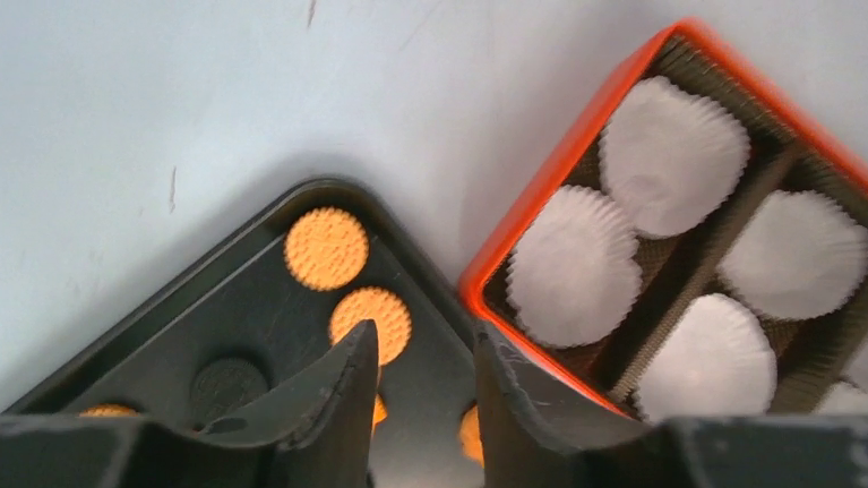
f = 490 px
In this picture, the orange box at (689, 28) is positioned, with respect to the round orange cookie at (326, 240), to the right.
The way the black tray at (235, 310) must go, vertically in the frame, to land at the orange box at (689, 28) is up.
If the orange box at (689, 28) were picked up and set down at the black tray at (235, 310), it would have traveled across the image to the left.
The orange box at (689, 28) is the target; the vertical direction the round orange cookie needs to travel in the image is up.
